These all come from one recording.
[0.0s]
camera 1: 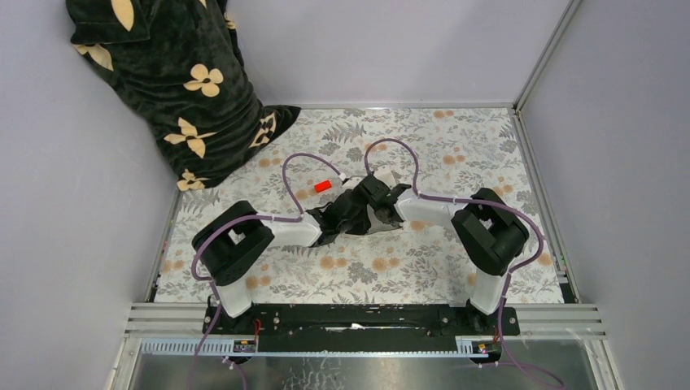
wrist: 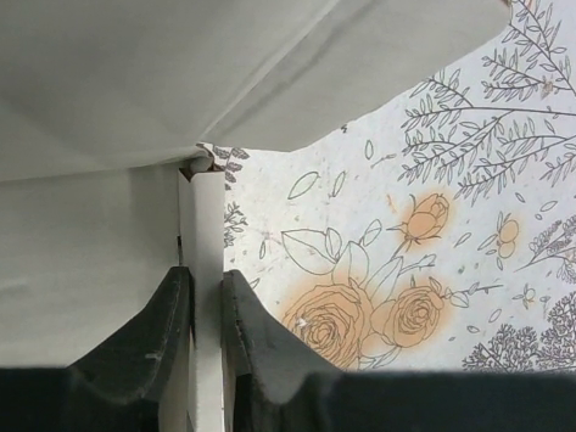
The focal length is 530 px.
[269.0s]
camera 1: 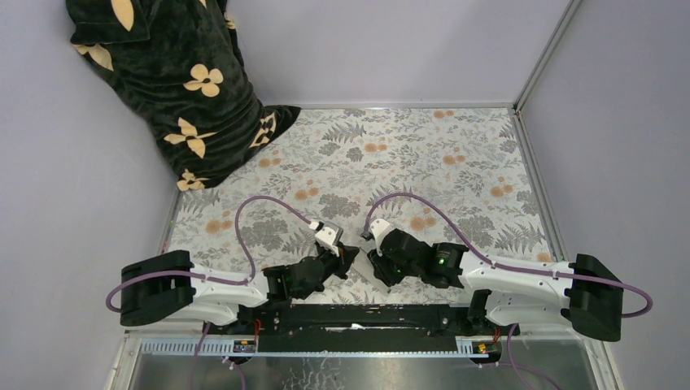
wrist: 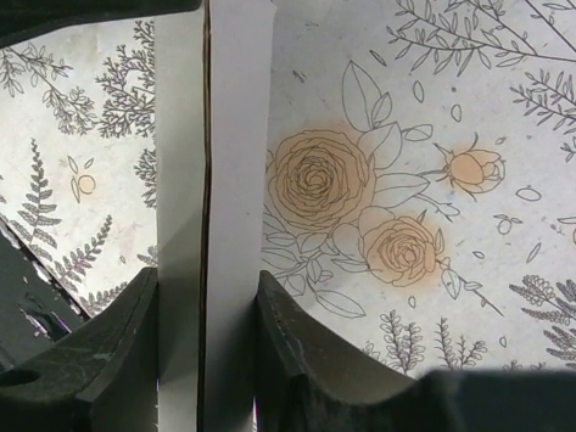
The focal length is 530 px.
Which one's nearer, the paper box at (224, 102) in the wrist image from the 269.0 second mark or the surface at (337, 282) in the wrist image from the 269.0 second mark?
The paper box at (224, 102) in the wrist image from the 269.0 second mark.
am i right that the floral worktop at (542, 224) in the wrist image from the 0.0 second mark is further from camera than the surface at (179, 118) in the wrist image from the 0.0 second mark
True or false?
True.
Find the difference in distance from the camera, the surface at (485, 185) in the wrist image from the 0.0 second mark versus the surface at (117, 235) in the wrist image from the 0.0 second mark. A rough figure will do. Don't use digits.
Three inches.
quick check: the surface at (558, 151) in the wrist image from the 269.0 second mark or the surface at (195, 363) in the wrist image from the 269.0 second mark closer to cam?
The surface at (195, 363) in the wrist image from the 269.0 second mark.
